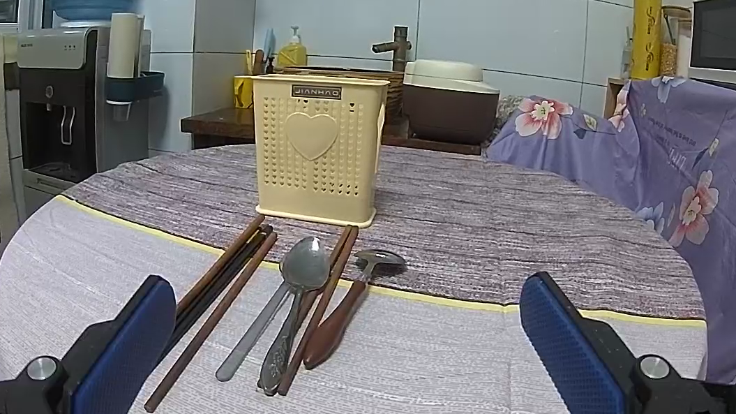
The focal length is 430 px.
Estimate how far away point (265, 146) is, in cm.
45.7
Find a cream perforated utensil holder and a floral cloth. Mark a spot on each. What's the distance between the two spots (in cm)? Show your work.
Cream perforated utensil holder: pixel (317, 128), depth ≈ 43.8 cm
Floral cloth: pixel (688, 162), depth ≈ 71.0 cm
Offset across the image ≈ 76.9 cm
Depth offset = 71.0 - 43.8 = 27.2 cm
Straight-line distance = sqrt(offset across the image^2 + depth offset^2) = sqrt(76.9^2 + 27.2^2) = 81.6 cm
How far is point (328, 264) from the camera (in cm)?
33.5
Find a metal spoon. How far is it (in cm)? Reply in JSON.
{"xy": [301, 253], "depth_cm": 33.2}
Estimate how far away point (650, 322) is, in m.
0.260
